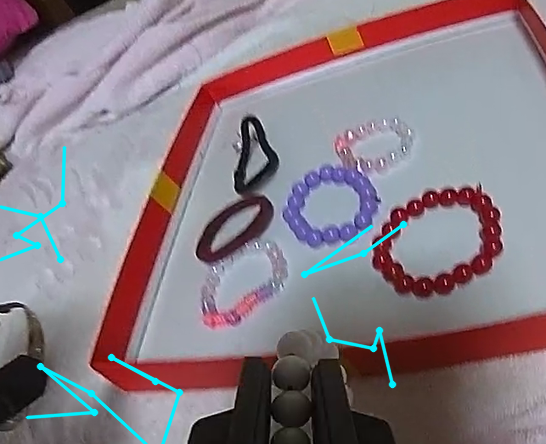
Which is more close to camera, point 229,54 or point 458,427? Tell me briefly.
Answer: Point 458,427, I think.
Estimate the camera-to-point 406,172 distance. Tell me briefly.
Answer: Around 0.280 m.
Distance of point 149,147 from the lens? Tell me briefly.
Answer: Approximately 0.469 m.
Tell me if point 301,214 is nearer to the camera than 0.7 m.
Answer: yep
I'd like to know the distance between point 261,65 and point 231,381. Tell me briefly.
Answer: About 0.265 m, straight-line.
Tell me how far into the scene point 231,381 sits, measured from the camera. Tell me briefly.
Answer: I'd estimate 0.236 m.
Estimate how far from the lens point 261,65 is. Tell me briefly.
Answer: Close to 0.408 m.
